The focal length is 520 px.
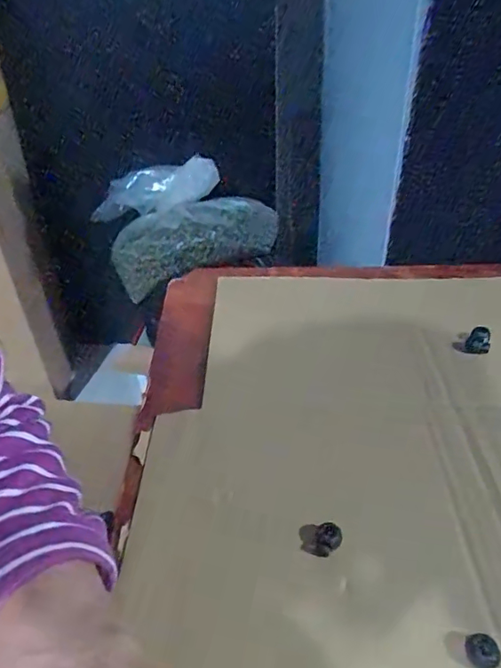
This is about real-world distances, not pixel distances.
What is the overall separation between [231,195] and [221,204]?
0.05 m

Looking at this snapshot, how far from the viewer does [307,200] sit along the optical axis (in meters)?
0.92

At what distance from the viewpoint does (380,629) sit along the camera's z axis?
10.90 inches

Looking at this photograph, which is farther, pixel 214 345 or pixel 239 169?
pixel 239 169

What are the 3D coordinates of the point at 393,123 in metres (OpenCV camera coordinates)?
(0.141, -0.208, 0.513)

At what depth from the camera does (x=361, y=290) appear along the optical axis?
0.52m

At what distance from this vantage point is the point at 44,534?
0.23m

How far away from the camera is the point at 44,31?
2.544 feet

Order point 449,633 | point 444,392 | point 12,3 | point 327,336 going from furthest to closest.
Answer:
point 12,3
point 327,336
point 444,392
point 449,633

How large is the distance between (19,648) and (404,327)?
380 mm

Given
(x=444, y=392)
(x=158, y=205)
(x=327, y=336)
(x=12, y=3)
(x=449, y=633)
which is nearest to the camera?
(x=449, y=633)

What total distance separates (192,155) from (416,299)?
54.5 cm

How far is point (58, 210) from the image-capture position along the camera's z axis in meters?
0.96

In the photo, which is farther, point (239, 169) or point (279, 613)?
point (239, 169)

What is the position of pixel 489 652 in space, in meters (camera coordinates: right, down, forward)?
(0.119, 0.158, 0.257)

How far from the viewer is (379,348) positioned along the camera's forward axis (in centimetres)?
45.6

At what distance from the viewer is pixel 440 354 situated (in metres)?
0.45

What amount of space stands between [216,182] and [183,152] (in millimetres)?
91

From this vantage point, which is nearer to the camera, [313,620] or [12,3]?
[313,620]

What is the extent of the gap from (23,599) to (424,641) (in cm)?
20.0

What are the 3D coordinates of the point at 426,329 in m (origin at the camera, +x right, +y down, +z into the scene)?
(0.158, -0.004, 0.467)

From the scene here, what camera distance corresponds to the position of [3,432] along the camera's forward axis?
26.8 centimetres

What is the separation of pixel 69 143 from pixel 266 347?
65.7cm
